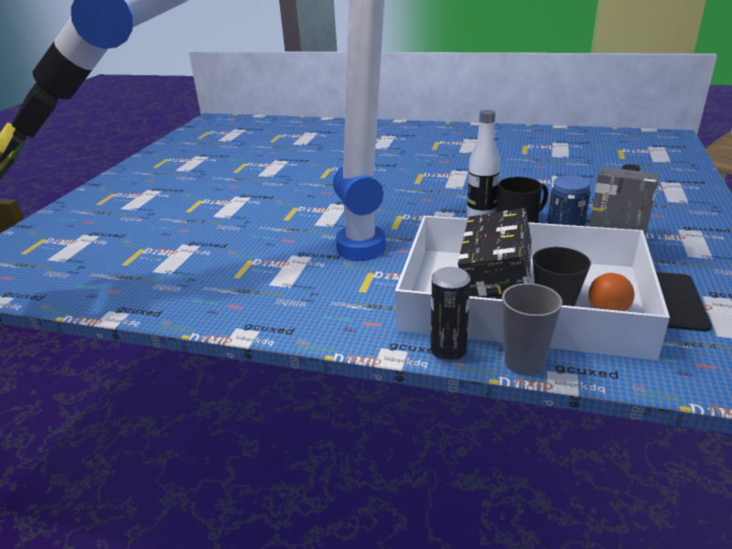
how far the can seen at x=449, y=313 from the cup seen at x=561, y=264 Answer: 10.7 inches
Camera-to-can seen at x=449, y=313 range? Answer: 31.7 inches
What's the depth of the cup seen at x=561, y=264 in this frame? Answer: 38.1 inches
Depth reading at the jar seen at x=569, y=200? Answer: 44.0 inches
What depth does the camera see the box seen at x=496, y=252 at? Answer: 35.2 inches
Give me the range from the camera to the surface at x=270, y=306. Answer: 39.3 inches
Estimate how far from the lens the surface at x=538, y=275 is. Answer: 36.3 inches
